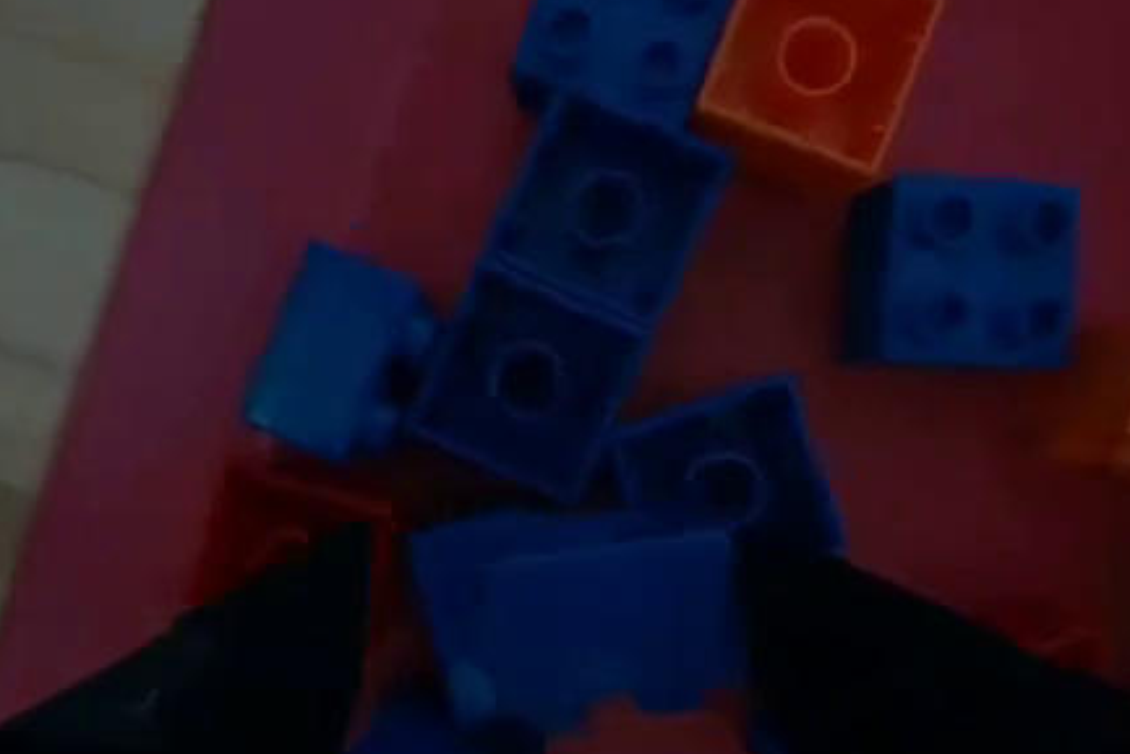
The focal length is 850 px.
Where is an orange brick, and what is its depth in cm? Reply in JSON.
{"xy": [831, 19], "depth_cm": 14.5}
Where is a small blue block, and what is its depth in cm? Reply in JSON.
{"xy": [959, 241], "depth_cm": 14.2}
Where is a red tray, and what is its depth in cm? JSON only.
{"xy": [1115, 76], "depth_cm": 16.0}
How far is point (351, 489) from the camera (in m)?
0.165
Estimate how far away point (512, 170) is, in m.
0.165
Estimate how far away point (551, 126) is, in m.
0.143
